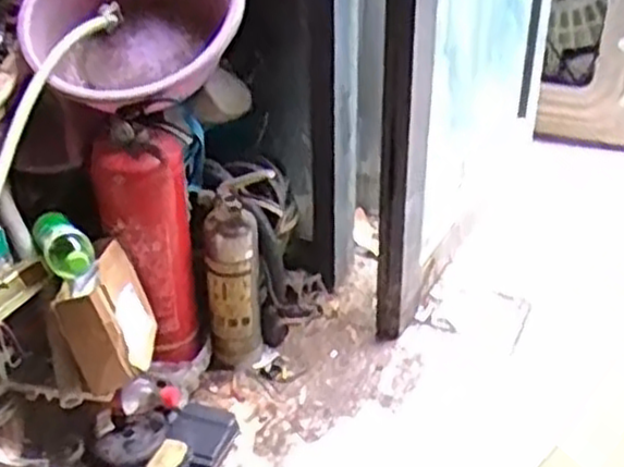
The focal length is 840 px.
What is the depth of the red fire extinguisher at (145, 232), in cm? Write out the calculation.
Opposite edges: (132, 124), (157, 361)
Physical span ≈ 38.4 cm
Apparent span = √((157 − 132)² + (361 − 124)²) = 238 px
Distance = focal length × physical span ÷ apparent span = 840 × 38.4 ÷ 238 = 135.5 cm
